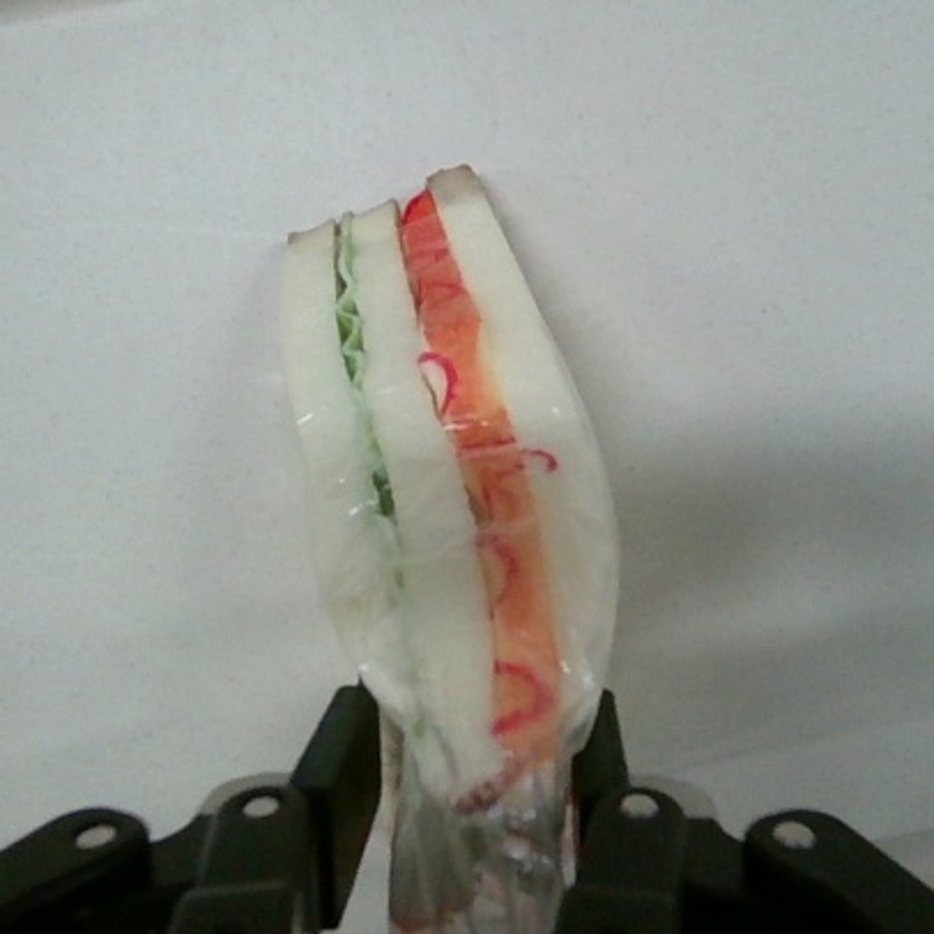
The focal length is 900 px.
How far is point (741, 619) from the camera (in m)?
0.223
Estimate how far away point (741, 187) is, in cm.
21.0
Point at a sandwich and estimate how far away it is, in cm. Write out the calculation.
Location: (447, 507)
Edges: (324, 606), (617, 557)
Span in the image = √((617 - 324)² + (606 - 557)²) = 297 px
Actual span ≈ 4.8 cm
Depth = focal length · actual span / span in the image = 900 · 4.8 / 297 = 14.5 cm
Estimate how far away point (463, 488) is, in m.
0.147
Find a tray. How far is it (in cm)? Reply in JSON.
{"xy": [907, 346], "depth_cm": 21.7}
